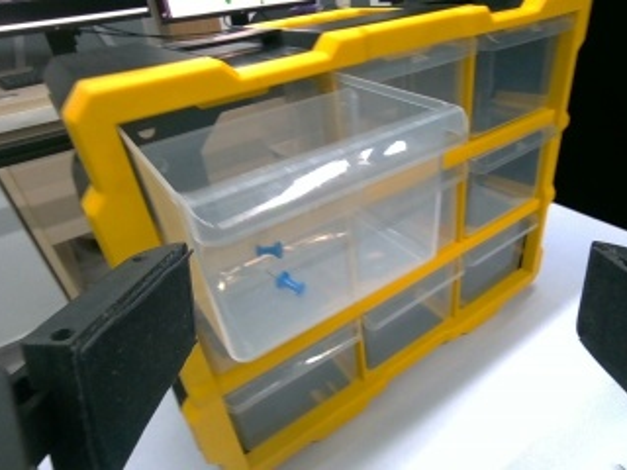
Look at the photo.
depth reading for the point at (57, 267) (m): 1.34
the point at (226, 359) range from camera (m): 0.28
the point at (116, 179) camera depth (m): 0.19
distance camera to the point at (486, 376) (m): 0.39
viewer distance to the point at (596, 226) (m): 0.57
